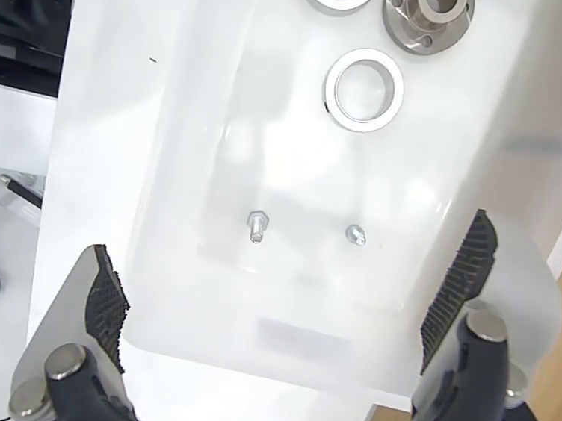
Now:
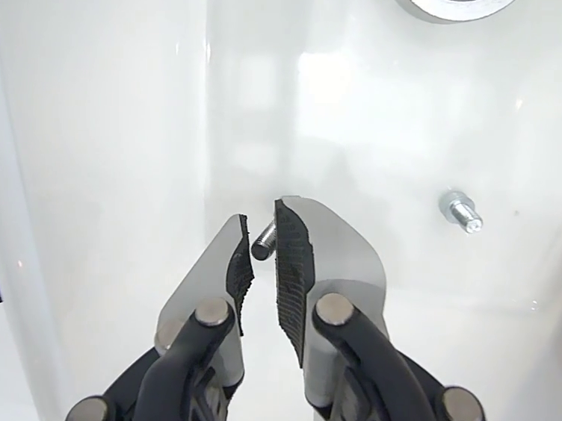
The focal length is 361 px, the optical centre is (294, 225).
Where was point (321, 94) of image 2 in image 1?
[281, 155]
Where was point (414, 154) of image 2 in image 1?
[329, 199]
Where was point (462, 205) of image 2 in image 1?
[357, 233]
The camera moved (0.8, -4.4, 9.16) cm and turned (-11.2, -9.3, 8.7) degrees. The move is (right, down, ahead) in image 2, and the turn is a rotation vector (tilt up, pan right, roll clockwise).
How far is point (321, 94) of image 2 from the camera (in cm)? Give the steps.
In image 1: (281, 155)
Lens distortion: small
Without the rotation = (281, 155) rotated by (11.2, 9.3, -8.7) degrees = (324, 76)
Parallax in y = 76 − 94 = -18 px
Pixels from centre = 76 − 225 = -149 px
Depth = (focal length × move down − pixels from centre × move ahead) / parallax = (361 × (-4.4) − (-149) × 9.16) / (-18) = (-1588.4 − (-1364.84)) / (-18) = -223.56 / (-18) = 12.4 cm
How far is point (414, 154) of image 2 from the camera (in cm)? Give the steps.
In image 1: (329, 199)
Lens distortion: small
Without the rotation = (329, 199) rotated by (11.2, 9.3, -8.7) degrees = (382, 114)
Parallax in y = 114 − 154 = -40 px
Pixels from centre = 114 − 225 = -111 px
Depth = (focal length × move down − pixels from centre × move ahead) / parallax = (361 × (-4.4) − (-111) × 9.16) / (-40) = (-1588.4 − (-1016.76)) / (-40) = -571.64 / (-40) = 14.3 cm
